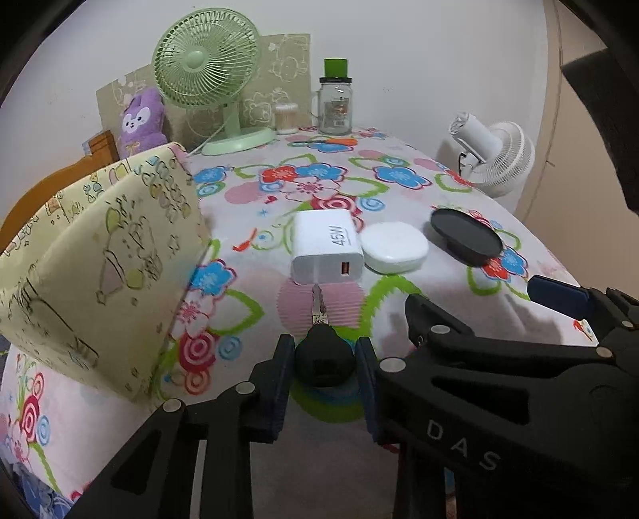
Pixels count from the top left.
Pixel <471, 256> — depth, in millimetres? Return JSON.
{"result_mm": 173}
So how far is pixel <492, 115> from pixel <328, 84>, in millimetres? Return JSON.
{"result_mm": 703}
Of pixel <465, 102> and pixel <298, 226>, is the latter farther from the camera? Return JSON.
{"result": false}
